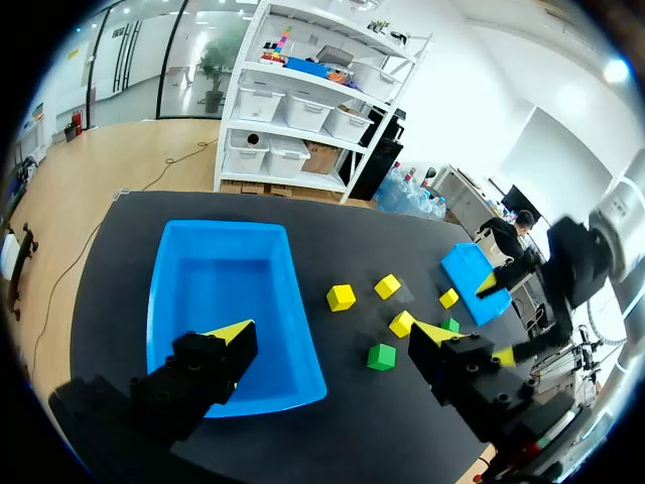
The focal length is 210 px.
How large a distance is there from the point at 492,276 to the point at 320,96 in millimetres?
1849

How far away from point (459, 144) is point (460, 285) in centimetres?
284.8

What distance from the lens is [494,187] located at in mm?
2785

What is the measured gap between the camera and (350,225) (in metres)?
0.483

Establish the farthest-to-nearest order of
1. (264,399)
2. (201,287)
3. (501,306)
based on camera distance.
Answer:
(501,306), (201,287), (264,399)

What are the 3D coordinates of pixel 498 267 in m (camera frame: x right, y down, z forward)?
(0.226, 0.029, 0.224)

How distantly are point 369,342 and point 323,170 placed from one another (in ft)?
5.535

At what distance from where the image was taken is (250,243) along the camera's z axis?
28.8cm

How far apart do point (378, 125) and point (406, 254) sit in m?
1.479

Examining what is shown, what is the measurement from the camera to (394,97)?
1.247 m

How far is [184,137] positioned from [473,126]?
368.8 cm

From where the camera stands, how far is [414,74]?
1.078m

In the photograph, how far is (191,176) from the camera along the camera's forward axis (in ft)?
4.555

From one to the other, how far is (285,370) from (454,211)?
3.424m

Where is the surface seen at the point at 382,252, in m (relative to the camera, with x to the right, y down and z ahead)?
(0.112, 0.013, 0.466)

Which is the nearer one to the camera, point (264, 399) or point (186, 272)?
point (264, 399)

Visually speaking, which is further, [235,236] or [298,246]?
[298,246]

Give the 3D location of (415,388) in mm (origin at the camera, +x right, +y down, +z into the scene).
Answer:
(135, 230, 269)

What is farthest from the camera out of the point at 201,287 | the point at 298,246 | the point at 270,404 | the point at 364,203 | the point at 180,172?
the point at 364,203

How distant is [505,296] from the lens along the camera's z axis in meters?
0.468

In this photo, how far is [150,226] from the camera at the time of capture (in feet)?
0.870

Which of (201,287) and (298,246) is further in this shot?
(298,246)

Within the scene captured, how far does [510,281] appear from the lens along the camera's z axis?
0.200 metres
